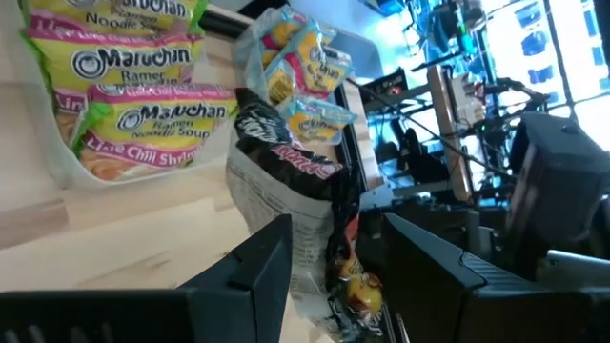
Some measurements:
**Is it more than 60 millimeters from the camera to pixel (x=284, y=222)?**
yes

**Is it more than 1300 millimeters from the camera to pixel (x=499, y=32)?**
yes

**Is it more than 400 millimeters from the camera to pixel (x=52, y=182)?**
no

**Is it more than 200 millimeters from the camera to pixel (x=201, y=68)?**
yes

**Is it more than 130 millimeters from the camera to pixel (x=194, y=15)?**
yes

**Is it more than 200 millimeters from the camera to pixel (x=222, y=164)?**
yes

